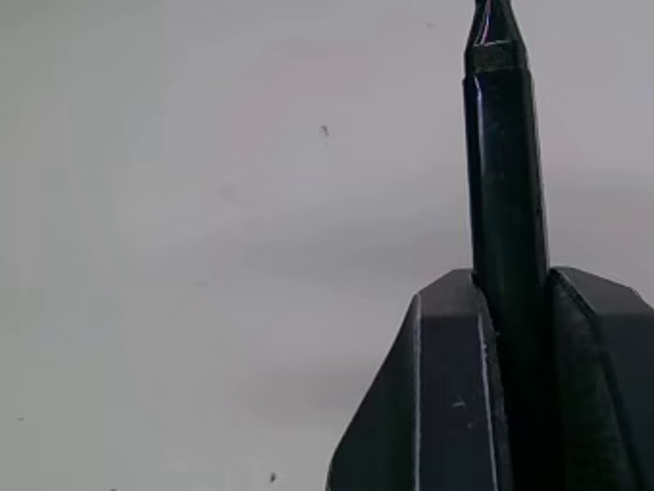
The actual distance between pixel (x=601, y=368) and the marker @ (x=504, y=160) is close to 35 mm.
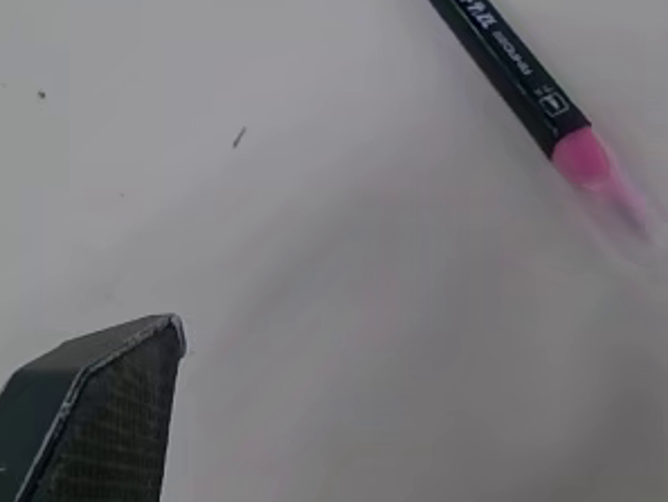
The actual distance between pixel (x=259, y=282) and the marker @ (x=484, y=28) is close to 70 mm.
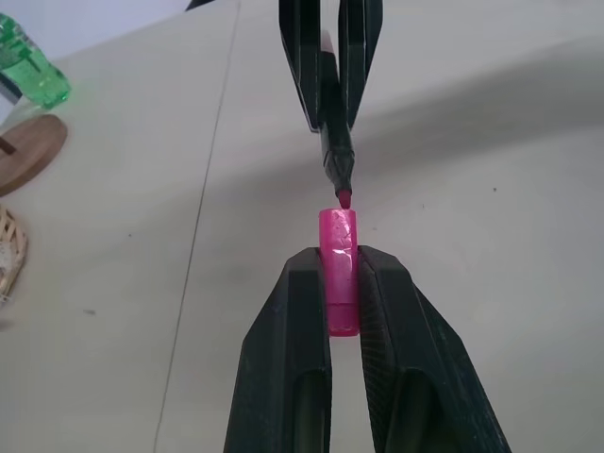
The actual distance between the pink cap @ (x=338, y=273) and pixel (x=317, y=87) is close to 65 mm.
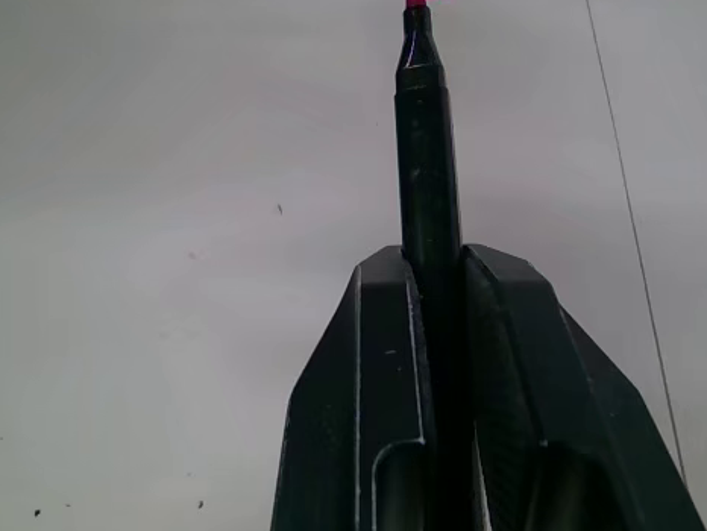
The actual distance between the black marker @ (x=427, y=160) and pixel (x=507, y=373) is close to 42 mm.
